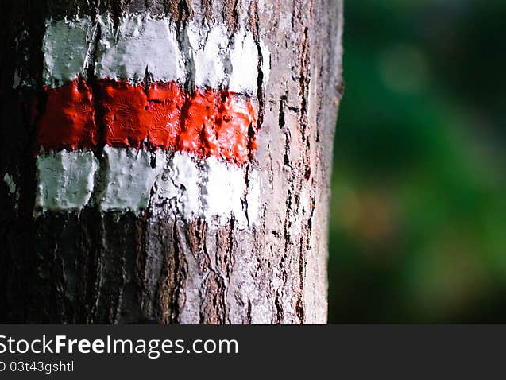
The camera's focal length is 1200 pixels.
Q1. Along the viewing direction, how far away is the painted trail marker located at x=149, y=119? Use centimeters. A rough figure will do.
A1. 56 centimeters

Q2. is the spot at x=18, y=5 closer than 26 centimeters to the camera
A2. No

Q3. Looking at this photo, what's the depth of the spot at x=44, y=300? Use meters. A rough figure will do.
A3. 0.56 meters

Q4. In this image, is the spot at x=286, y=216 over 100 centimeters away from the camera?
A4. No

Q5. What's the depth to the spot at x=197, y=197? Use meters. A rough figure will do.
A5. 0.57 meters

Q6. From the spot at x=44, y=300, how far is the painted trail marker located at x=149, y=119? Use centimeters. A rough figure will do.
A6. 10 centimeters

